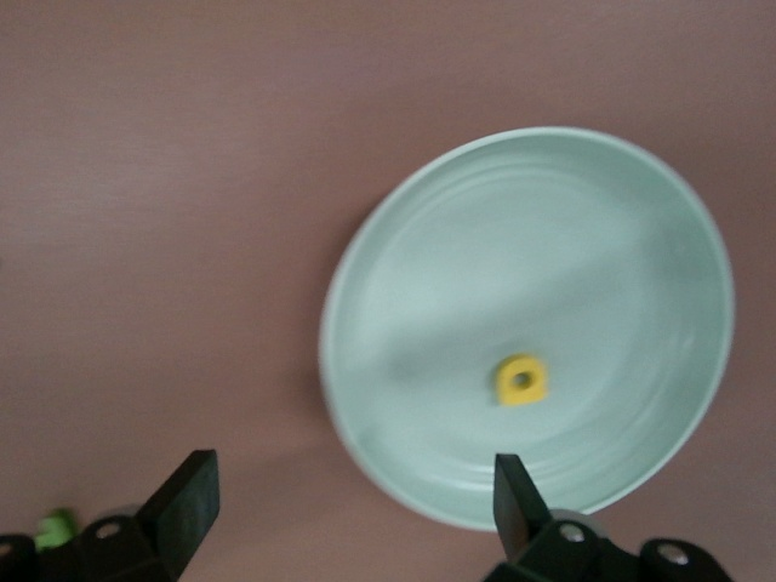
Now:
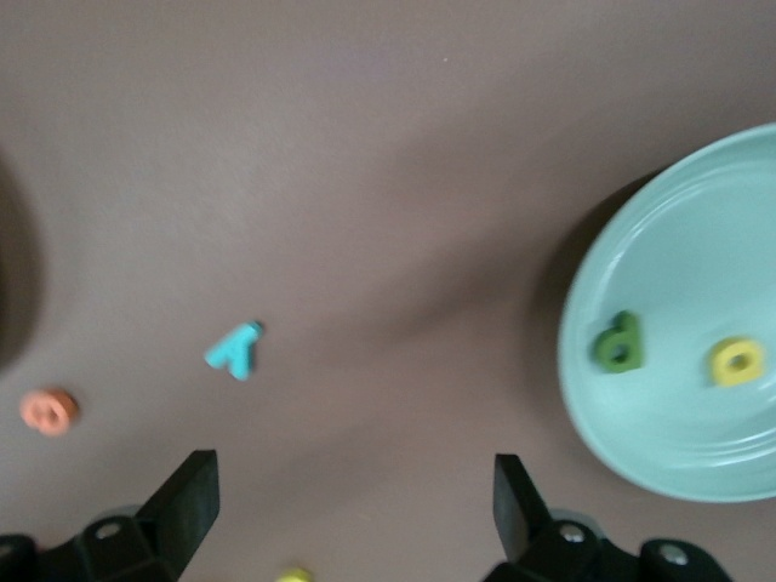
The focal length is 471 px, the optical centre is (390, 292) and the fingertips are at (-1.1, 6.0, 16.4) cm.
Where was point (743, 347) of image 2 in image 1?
[528, 364]
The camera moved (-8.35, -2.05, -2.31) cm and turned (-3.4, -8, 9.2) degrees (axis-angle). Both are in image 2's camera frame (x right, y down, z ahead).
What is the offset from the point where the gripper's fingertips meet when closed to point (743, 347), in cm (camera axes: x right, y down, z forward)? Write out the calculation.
Same point in image 1: (528, 364)
Lens distortion: small
With the camera's turn undone = (528, 364) rotated by (3.4, 8, -9.2) degrees = (610, 309)
Disparity in x = 610 - 743 = -133 px
Pixels from centre = 610 - 390 = 220 px
Depth = (focal length · move right - pixels from centre · move ahead) / disparity = (471 · (-8.35) - 220 · (-2.31)) / (-133) = (-3932.85 - (-508.2)) / (-133) = -3424.65 / (-133) = 25.7 cm
Right of the camera ≈ 19.5 cm
Down from the camera ≈ 3.0 cm
From the fingertips = (right, down, depth) - fingertips = (19.5, 3.0, 25.7) - (-1.1, 6.0, 16.4) = (20.6, -3.0, 9.3) cm
Would closing now pinch that exact spot? no
